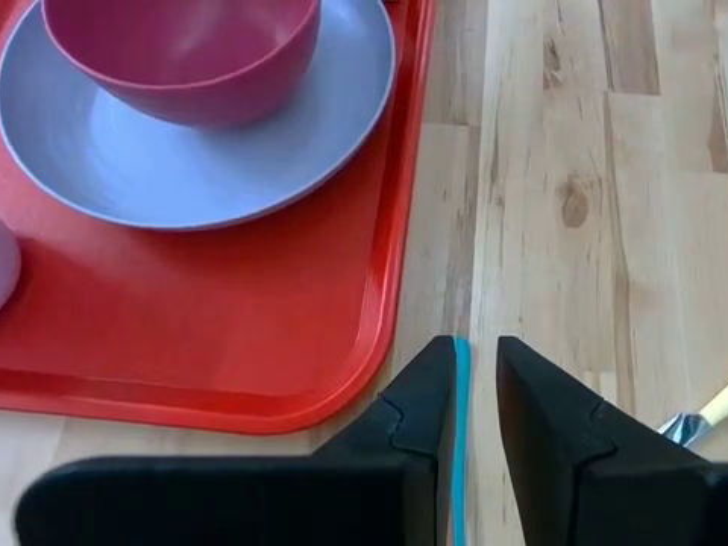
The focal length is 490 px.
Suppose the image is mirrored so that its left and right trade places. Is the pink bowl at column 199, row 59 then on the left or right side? right
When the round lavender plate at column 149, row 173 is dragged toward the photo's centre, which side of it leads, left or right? right
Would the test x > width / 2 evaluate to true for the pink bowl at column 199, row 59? no
